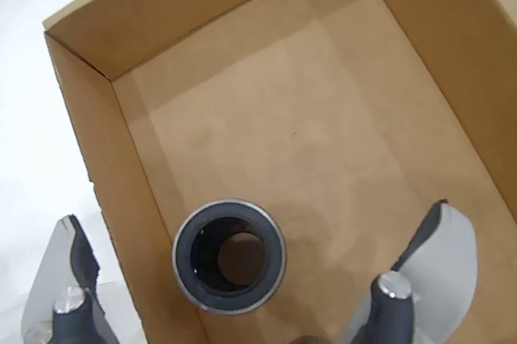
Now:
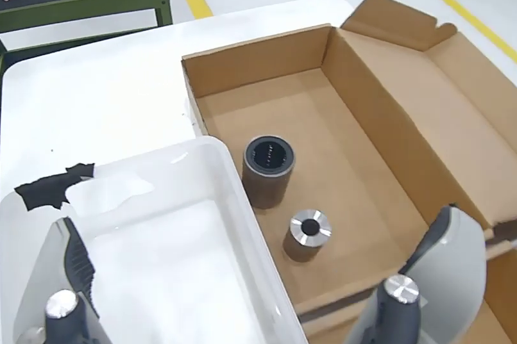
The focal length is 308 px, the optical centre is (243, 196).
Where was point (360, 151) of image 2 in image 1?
[435, 155]
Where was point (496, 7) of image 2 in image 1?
out of view
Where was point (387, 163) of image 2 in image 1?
[495, 181]
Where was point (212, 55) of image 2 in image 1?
[98, 0]
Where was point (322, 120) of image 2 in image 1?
[356, 88]
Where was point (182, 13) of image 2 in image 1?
out of view
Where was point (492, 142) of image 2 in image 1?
out of view
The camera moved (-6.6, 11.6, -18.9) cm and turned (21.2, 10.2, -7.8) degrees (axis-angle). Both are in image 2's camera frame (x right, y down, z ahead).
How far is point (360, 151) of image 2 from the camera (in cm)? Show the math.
Same point in image 1: (435, 155)
Lens distortion: too large to triangulate
Depth ≈ 38.2 cm
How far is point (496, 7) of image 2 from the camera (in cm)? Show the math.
Same point in image 1: out of view, so can't triangulate
Depth ≈ 160.8 cm
